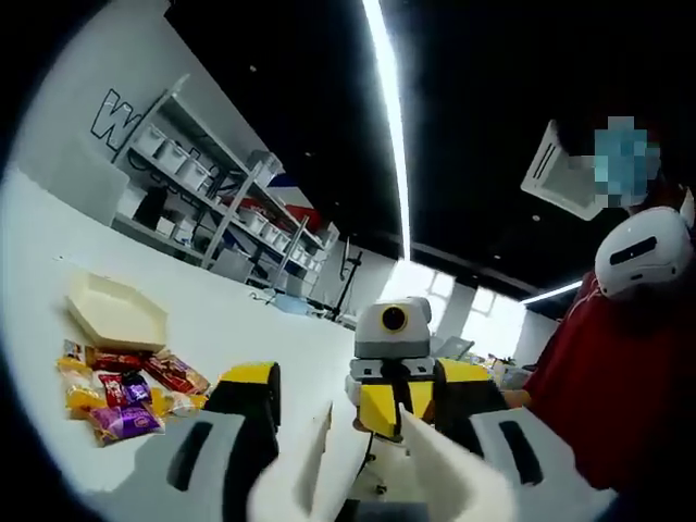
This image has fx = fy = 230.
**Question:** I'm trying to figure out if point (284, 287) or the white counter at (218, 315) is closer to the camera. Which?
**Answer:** the white counter at (218, 315)

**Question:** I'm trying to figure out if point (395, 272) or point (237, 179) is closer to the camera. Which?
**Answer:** point (237, 179)

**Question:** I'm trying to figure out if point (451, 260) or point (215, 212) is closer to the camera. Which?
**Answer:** point (215, 212)

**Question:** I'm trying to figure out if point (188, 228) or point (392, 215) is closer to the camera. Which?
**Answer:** point (188, 228)

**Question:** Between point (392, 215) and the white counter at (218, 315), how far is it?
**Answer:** ~12.4 ft

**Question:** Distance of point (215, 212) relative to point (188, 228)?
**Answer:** ~1.5 ft

